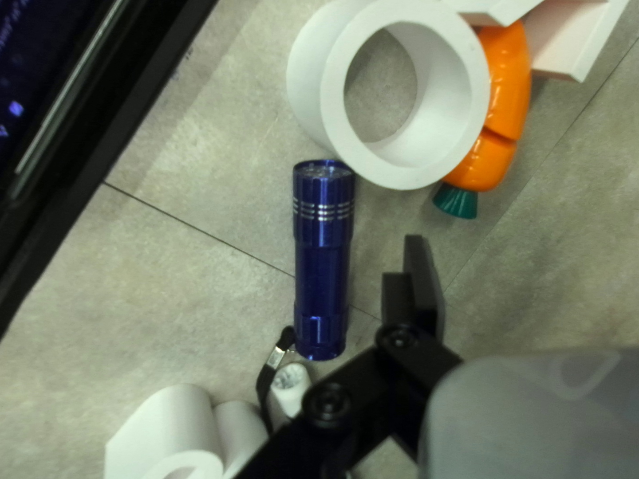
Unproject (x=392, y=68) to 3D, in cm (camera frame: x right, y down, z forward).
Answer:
(3.0, -7.1, 19.4)

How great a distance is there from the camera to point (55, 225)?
178mm

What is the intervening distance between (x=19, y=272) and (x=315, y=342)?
0.116 meters

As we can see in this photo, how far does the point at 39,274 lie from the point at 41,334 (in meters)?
0.026

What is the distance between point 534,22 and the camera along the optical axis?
0.194 m

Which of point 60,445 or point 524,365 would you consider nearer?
point 524,365

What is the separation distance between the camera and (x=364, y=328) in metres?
0.247

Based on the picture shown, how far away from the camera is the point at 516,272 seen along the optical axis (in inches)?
10.55

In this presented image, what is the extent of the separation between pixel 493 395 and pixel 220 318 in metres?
0.160

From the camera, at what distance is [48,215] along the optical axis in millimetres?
177

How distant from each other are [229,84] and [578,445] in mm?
158

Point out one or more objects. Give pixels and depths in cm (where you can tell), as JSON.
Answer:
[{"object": "white ring", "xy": [332, 89]}, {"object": "orange carrot", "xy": [510, 89], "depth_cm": 18.0}, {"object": "blue flashlight", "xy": [321, 265], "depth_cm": 19.6}]

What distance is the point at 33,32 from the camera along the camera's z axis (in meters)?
0.142

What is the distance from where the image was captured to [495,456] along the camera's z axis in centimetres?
6.5

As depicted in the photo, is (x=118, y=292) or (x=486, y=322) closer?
(x=118, y=292)

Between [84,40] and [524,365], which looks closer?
[524,365]

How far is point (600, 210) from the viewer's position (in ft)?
0.889

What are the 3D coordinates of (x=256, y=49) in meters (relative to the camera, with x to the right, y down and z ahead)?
(-0.023, -0.069, 0.175)
